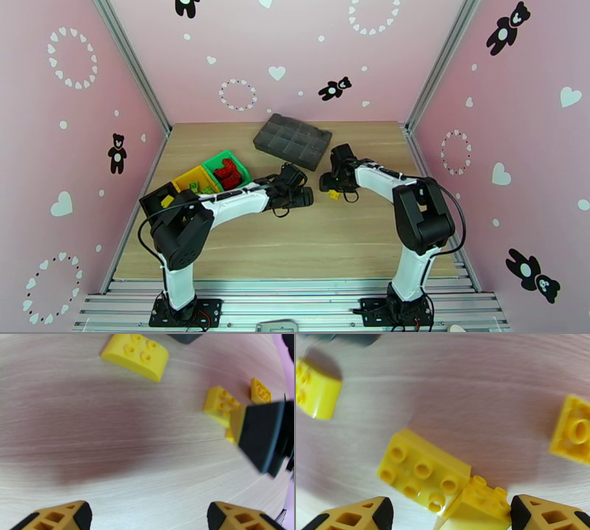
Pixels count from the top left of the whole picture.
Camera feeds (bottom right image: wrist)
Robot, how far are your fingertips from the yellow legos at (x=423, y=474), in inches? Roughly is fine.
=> 1
